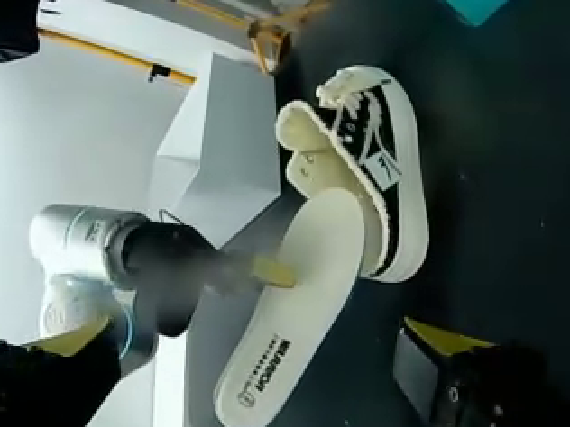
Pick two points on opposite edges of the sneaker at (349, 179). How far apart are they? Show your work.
Real size ≈ 12.3 cm
Endpoints: (300, 192), (419, 163)
Apparent size = √((419 − 300)² + (192 − 163)²) = 122 px
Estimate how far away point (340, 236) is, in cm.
33.4
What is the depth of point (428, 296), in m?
0.309
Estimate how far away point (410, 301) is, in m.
0.327
